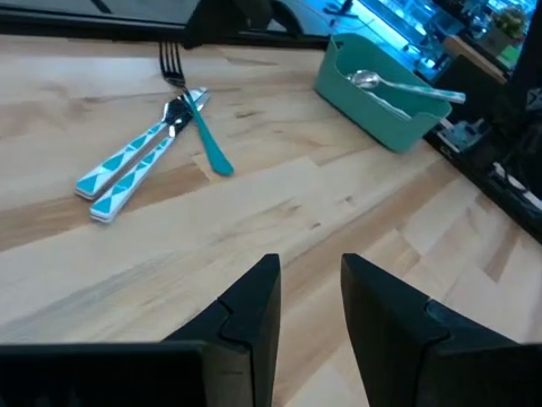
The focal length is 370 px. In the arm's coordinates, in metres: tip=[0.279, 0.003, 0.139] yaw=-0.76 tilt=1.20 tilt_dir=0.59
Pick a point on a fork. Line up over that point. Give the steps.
Fork: pixel (169, 62)
Spot straight below the gripper: below the picture
Error right in the picture ≈ -0.079 m
Error up in the picture ≈ 0.366 m
Picture right, in the arm's axes = (cos(yaw), sin(yaw)) = (cos(-0.76), sin(-0.76)) = (0.725, -0.689)
Picture up, in the arm's axes = (-sin(yaw), cos(yaw)) = (0.689, 0.725)
Move = error right · picture right + error up · picture up = -0.079 · (0.725, -0.689) + 0.366 · (0.689, 0.725) = (0.195, 0.320) m
Target = tip + move = (0.279, 0.003) + (0.195, 0.320) = (0.474, 0.323) m
Distance to move = √(0.195² + 0.320²) = 0.375 m
Lined up already (within 0.02 m)? 0.375 ≥ 0.02, so no
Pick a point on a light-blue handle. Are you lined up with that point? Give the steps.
Light-blue handle: pixel (220, 164)
Spot straight below the gripper: below the picture
Error right in the picture ≈ 0.003 m
Error up in the picture ≈ 0.218 m
Picture right, in the arm's axes = (cos(yaw), sin(yaw)) = (cos(-0.76), sin(-0.76)) = (0.725, -0.689)
Picture up, in the arm's axes = (-sin(yaw), cos(yaw)) = (0.689, 0.725)
Move = error right · picture right + error up · picture up = 0.003 · (0.725, -0.689) + 0.218 · (0.689, 0.725) = (0.152, 0.156) m
Target = tip + move = (0.279, 0.003) + (0.152, 0.156) = (0.431, 0.159) m
Distance to move = √(0.152² + 0.156²) = 0.218 m
Lined up (within 0.02 m)? 0.218 ≥ 0.02, so no
